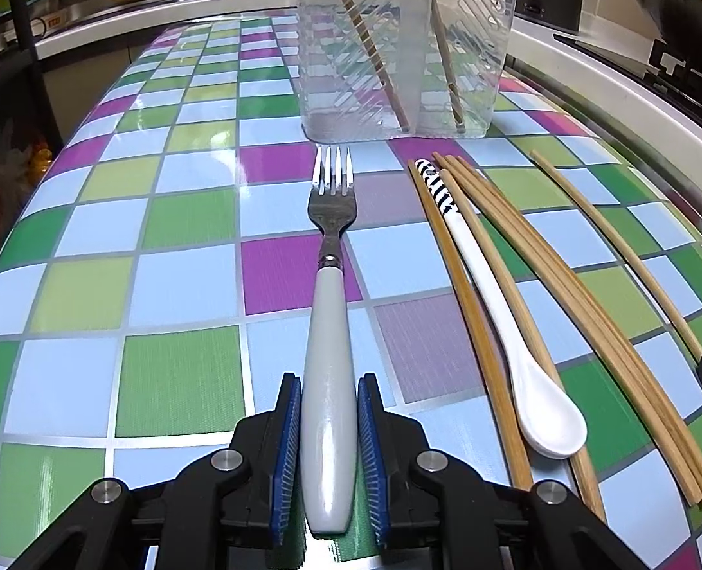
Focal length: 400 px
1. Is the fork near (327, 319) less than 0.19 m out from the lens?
Yes
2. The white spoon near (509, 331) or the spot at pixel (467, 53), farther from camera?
The spot at pixel (467, 53) sits farther back.
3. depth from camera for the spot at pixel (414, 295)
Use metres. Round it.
Roughly 0.16 m from the viewpoint.
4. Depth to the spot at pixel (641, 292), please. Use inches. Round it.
Approximately 7 in.
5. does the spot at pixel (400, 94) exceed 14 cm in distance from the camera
Yes
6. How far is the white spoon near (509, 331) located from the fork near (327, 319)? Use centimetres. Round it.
Close to 7 cm.
